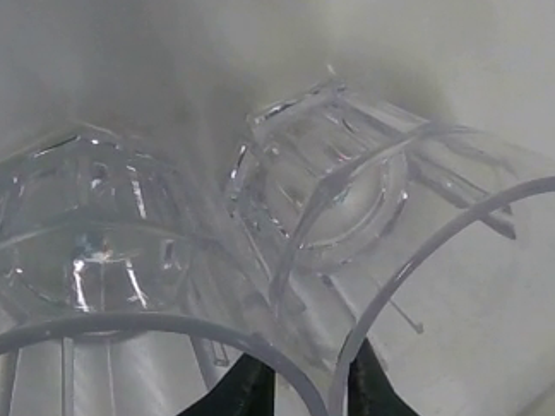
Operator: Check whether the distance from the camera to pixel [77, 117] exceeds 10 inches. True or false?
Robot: false
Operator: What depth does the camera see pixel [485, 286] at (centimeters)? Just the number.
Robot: 26.2
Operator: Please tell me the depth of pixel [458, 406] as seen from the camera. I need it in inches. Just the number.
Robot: 11.5
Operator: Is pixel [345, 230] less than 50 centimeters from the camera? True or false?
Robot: true
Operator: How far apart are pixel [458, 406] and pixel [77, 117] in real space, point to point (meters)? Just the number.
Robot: 0.208
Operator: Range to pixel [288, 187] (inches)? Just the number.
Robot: 8.1
